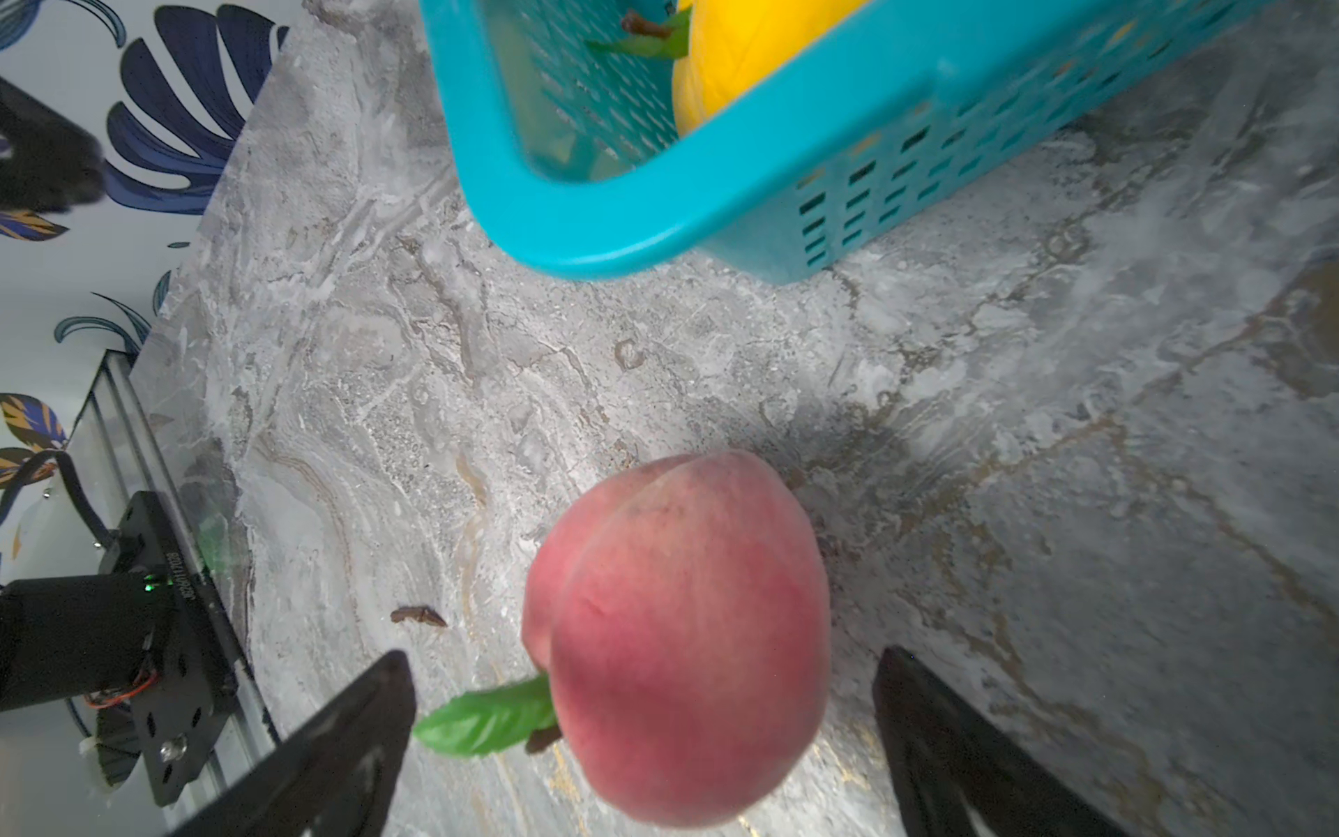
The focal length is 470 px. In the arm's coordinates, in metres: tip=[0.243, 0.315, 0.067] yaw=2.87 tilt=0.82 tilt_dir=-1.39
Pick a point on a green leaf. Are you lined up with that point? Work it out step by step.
Green leaf: at (485, 722)
Going straight down, the gripper lands at: (651, 676)
Offset right in the picture ≈ -0.035 m
Offset up in the picture ≈ -0.010 m
Picture right, in the arm's axes = (cos(yaw), sin(yaw)) = (cos(2.87), sin(2.87)) = (-0.963, 0.268)
Picture up, in the arm's axes = (-sin(yaw), cos(yaw)) = (-0.268, -0.963)
Move = offset right * picture right + offset up * picture up = -0.035 * (-0.963, 0.268) + (-0.010) * (-0.268, -0.963) = (0.036, 0.000) m
New position = tip + move = (0.243, 0.315) + (0.036, 0.000) = (0.279, 0.315) m
Distance to move = sqrt(0.036^2 + 0.000^2) = 0.036 m
Lined up (within 0.02 m)? 0.036 >= 0.02, so no
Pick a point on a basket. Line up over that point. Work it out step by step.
Basket: at (927, 88)
Going straight down, the gripper lands at: (651, 676)
Offset right in the picture ≈ 0.053 m
Offset up in the picture ≈ 0.070 m
Picture right, in the arm's axes = (cos(yaw), sin(yaw)) = (cos(2.87), sin(2.87)) = (-0.963, 0.268)
Picture up, in the arm's axes = (-sin(yaw), cos(yaw)) = (-0.268, -0.963)
Move = offset right * picture right + offset up * picture up = 0.053 * (-0.963, 0.268) + 0.070 * (-0.268, -0.963) = (-0.070, -0.053) m
New position = tip + move = (0.243, 0.315) + (-0.070, -0.053) = (0.173, 0.262) m
Distance to move = sqrt((-0.070)^2 + (-0.053)^2) = 0.088 m
Lined up before the move (within 0.02 m)? 0.088 >= 0.02, so no
